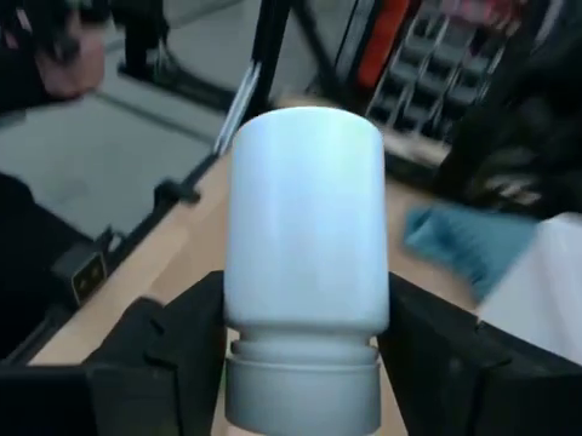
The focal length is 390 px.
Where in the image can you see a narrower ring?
(301, 376)

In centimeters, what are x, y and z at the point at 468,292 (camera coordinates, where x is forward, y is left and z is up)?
(52.8, -23.0, -9.7)

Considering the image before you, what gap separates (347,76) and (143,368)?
2570 mm

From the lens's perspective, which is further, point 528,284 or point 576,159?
point 576,159

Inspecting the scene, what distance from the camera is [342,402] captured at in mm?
81

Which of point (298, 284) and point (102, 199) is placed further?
point (102, 199)

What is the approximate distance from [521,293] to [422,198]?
1.232ft

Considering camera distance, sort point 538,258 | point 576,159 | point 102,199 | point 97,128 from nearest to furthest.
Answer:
point 538,258
point 576,159
point 102,199
point 97,128

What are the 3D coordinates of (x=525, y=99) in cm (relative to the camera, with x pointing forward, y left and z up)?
(44.7, -25.5, 12.9)

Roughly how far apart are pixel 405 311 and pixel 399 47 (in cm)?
230.5

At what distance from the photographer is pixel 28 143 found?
5.078ft

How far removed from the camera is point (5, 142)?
1.52 m

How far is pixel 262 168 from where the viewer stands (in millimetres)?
95

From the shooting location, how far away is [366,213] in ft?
0.31

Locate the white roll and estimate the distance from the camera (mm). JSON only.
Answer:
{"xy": [306, 218], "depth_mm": 90}

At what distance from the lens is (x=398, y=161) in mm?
692

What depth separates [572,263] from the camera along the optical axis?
28.1 cm

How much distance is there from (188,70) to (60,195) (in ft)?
3.12

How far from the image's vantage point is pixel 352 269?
0.290 ft
